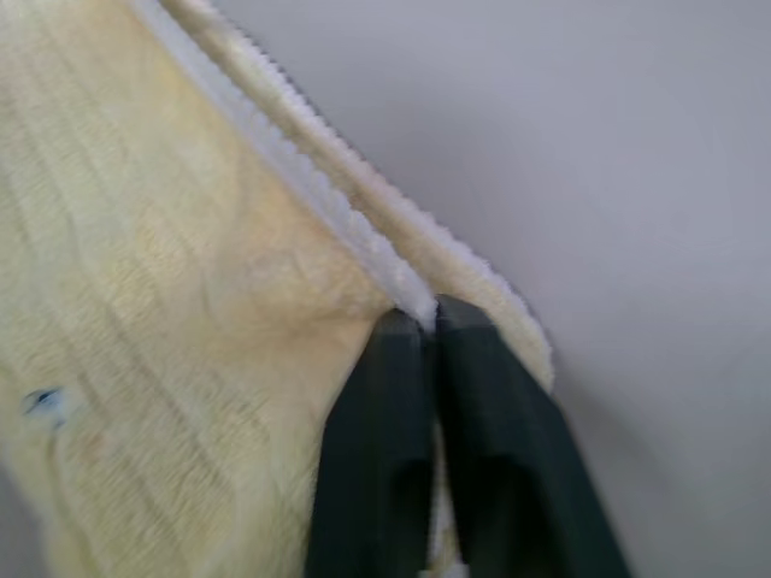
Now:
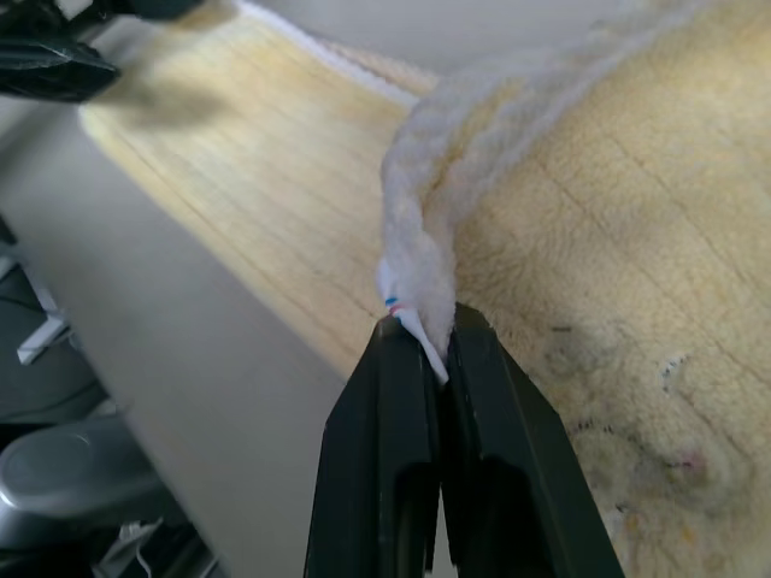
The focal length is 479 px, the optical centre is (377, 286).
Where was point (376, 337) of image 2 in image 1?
on the gripper
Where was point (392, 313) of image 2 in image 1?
moved
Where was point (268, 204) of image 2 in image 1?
out of view
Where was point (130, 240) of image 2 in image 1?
out of view
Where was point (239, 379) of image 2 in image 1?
out of view
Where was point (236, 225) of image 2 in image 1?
out of view
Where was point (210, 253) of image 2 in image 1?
out of view
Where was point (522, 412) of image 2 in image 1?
on the gripper
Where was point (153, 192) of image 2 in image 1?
out of view
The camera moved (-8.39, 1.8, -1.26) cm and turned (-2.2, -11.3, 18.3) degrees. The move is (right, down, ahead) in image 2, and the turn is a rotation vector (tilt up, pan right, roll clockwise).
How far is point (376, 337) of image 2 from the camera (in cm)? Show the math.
Same point in image 1: it moves with the camera, so can't triangulate
Estimated depth ≈ 7.5 cm
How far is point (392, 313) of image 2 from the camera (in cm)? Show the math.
Same point in image 1: it moved, so can't triangulate
Estimated depth ≈ 7.9 cm
